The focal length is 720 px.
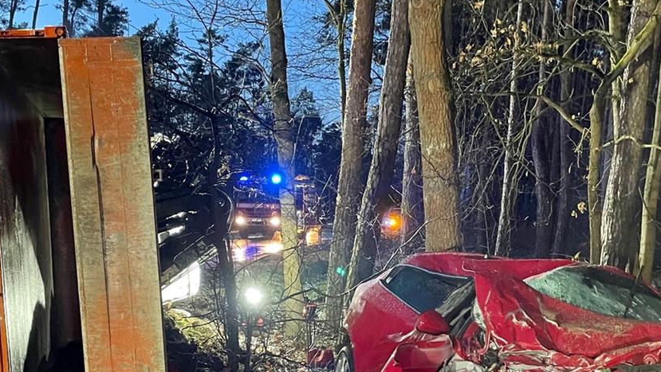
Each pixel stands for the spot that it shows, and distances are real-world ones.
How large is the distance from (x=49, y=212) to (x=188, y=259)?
1.34 metres

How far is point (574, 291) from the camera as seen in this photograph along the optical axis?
452 cm

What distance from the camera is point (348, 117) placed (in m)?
9.81

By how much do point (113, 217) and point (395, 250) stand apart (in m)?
5.27

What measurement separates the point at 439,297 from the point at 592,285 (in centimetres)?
105

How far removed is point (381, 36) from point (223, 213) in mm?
9874

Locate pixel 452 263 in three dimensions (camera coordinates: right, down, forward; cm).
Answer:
(93, 59, 553)

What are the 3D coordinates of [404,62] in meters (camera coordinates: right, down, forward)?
(0.97, -1.61, 9.62)

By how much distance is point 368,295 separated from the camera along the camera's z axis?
20.6 feet

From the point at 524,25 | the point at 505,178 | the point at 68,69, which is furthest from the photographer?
the point at 505,178

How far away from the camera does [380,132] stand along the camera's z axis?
31.1 feet

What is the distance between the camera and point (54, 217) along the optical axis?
20.4ft

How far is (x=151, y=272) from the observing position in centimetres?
428

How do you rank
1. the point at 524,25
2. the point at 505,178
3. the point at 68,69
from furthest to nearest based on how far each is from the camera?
the point at 505,178 > the point at 524,25 > the point at 68,69

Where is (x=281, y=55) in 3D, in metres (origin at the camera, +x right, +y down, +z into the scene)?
(-0.73, -1.90, 10.61)

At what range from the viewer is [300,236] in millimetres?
9491

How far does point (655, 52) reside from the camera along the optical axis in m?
8.93

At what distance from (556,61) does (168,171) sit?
4.52 meters

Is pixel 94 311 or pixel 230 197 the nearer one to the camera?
pixel 94 311

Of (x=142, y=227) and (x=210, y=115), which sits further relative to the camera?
(x=210, y=115)

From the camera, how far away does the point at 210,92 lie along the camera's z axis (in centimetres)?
782

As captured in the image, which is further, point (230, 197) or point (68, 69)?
point (230, 197)

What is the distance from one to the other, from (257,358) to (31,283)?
2.89m
